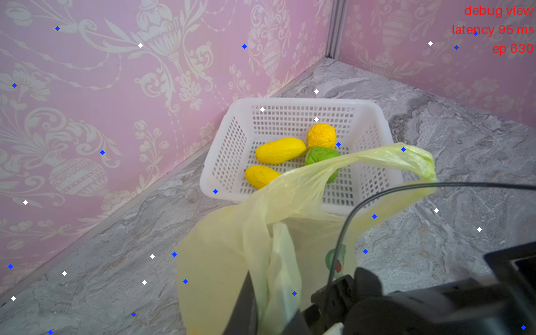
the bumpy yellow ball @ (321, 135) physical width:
7 centimetres
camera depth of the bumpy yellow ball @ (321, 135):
43 centimetres
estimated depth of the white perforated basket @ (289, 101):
45 centimetres
